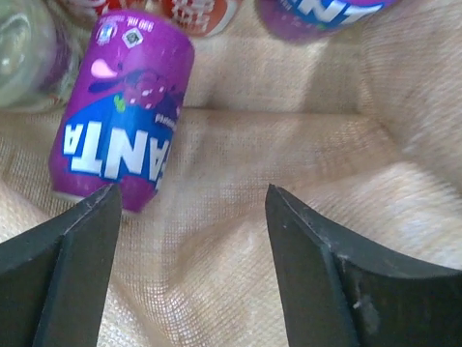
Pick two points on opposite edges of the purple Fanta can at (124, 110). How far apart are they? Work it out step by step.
Physical size ≈ 6.2 cm
Edge pixels: (71, 93), (176, 127)
Size in the image = √((176 - 71)² + (127 - 93)²) = 110 px
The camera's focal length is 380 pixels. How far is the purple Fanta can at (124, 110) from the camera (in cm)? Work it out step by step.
Depth = focal length × physical size / size in the image = 380 × 6.2 / 110 = 21.4 cm
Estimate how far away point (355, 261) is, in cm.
7.5
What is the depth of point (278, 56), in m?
0.280
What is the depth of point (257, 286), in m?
0.160
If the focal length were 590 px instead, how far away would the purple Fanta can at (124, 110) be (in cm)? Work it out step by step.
Depth = focal length × physical size / size in the image = 590 × 6.2 / 110 = 33.3 cm
